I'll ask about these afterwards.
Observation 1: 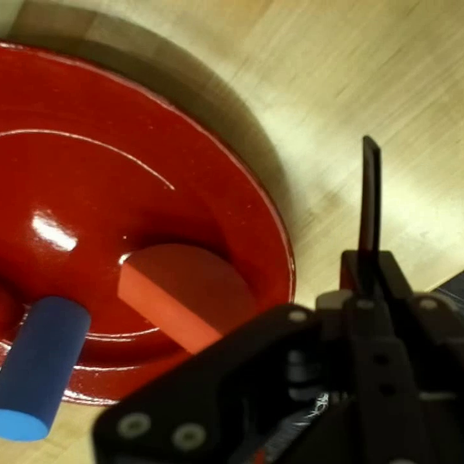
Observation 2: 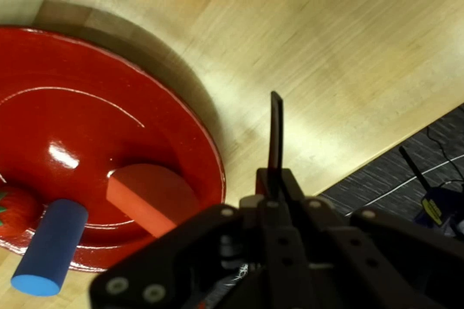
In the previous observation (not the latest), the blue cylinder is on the left.
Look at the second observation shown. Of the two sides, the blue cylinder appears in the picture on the left.
